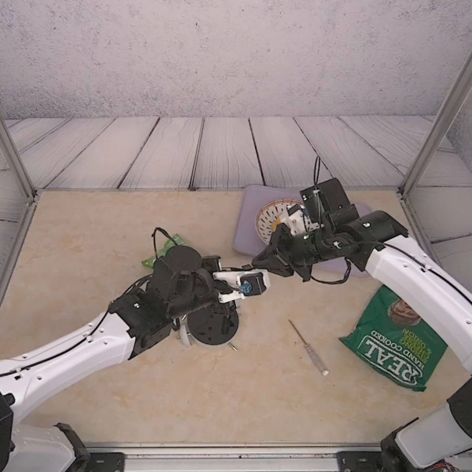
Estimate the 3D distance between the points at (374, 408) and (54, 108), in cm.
104.0
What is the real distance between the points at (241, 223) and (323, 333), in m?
0.371
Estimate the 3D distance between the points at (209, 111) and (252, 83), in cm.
13.3
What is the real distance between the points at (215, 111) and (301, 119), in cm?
23.5
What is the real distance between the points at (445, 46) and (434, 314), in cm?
74.4
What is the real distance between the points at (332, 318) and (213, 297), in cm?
43.3
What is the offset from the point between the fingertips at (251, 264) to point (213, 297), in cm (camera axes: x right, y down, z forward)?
-7.9, 4.3, -11.2
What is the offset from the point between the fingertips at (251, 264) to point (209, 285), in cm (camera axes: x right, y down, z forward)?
-8.5, 2.2, -11.5
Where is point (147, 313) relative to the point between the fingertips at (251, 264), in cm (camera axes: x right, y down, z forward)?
-17.9, 5.2, -18.4
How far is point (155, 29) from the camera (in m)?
0.908
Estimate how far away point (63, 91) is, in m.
1.023
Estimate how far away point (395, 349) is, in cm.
86.5
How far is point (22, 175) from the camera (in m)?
1.205
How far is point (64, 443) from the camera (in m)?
0.634
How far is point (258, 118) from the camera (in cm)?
108.1
